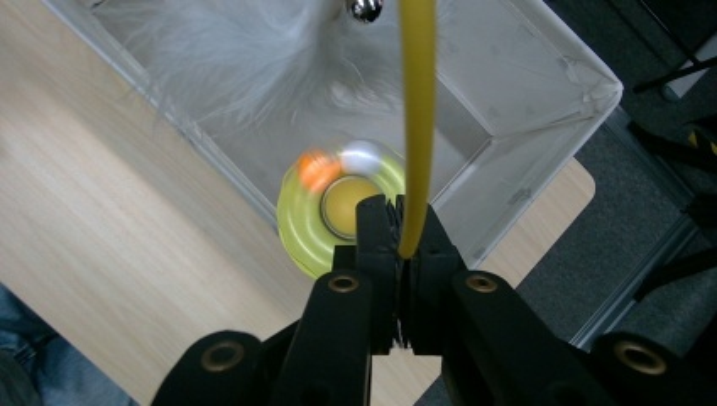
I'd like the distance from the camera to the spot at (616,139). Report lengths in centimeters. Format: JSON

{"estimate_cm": 119.0}

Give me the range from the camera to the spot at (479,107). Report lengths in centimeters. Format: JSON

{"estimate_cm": 46.2}

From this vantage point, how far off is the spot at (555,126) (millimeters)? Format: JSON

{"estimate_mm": 353}

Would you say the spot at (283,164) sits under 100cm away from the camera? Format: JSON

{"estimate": true}

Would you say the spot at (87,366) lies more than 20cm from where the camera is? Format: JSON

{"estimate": true}

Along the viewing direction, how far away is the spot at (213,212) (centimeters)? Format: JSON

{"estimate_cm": 43.8}

